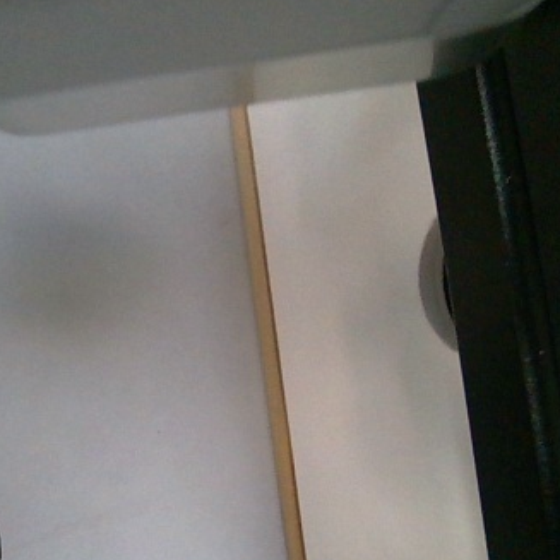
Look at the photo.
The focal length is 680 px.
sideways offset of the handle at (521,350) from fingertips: Right 3 centimeters.
